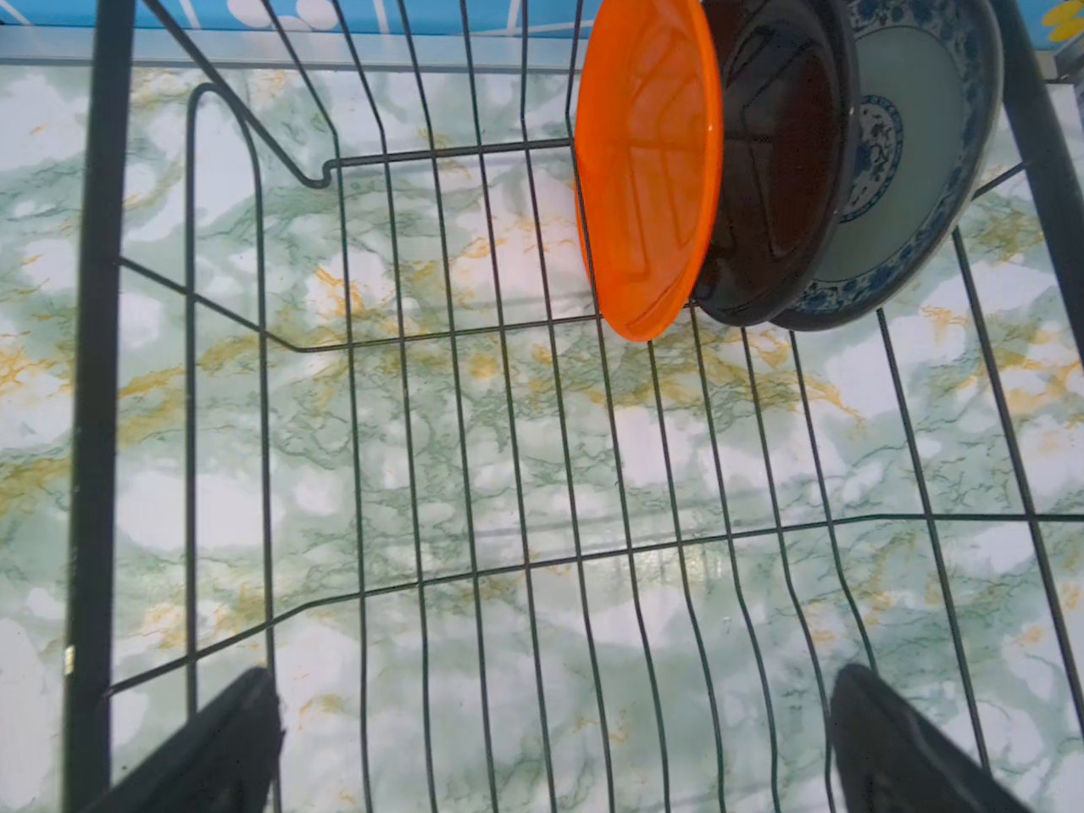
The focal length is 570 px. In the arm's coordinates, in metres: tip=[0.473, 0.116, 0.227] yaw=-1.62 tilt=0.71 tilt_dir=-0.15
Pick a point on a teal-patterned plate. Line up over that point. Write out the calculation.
Teal-patterned plate: pixel (918, 141)
Where the gripper would land: (504, 584)
Offset right in the picture ≈ 0.162 m
Offset up in the picture ≈ 0.173 m
Picture right, in the arm's axes = (cos(yaw), sin(yaw)) = (cos(-1.62), sin(-1.62)) = (-0.049, -0.999)
Picture up, in the arm's axes = (-sin(yaw), cos(yaw)) = (0.999, -0.049)
Move = offset right × picture right + offset up × picture up = 0.162 × (-0.049, -0.999) + 0.173 × (0.999, -0.049) = (0.165, -0.170) m
Target = tip + move = (0.473, 0.116) + (0.165, -0.170) = (0.638, -0.054) m
Distance to move = √(0.165² + (-0.170)²) = 0.237 m
Lined up before moving (within 0.02 m)? 0.237 ≥ 0.02, so no
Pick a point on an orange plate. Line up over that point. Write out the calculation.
Orange plate: pixel (650, 141)
Where the gripper would land: (504, 584)
Offset right in the picture ≈ 0.060 m
Offset up in the picture ≈ 0.189 m
Picture right, in the arm's axes = (cos(yaw), sin(yaw)) = (cos(-1.62), sin(-1.62)) = (-0.049, -0.999)
Picture up, in the arm's axes = (-sin(yaw), cos(yaw)) = (0.999, -0.049)
Move = offset right × picture right + offset up × picture up = 0.060 × (-0.049, -0.999) + 0.189 × (0.999, -0.049) = (0.186, -0.069) m
Target = tip + move = (0.473, 0.116) + (0.186, -0.069) = (0.659, 0.047) m
Distance to move = √(0.186² + (-0.069)²) = 0.198 m
Lined up before moving (within 0.02 m)? 0.198 ≥ 0.02, so no
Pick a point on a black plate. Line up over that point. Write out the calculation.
Black plate: pixel (781, 133)
Where the gripper would land: (504, 584)
Offset right in the picture ≈ 0.111 m
Offset up in the picture ≈ 0.182 m
Picture right, in the arm's axes = (cos(yaw), sin(yaw)) = (cos(-1.62), sin(-1.62)) = (-0.049, -0.999)
Picture up, in the arm's axes = (-sin(yaw), cos(yaw)) = (0.999, -0.049)
Move = offset right × picture right + offset up × picture up = 0.111 × (-0.049, -0.999) + 0.182 × (0.999, -0.049) = (0.176, -0.120) m
Target = tip + move = (0.473, 0.116) + (0.176, -0.120) = (0.649, -0.004) m
Distance to move = √(0.176² + (-0.120)²) = 0.213 m
Lined up before moving (within 0.02 m)? 0.213 ≥ 0.02, so no
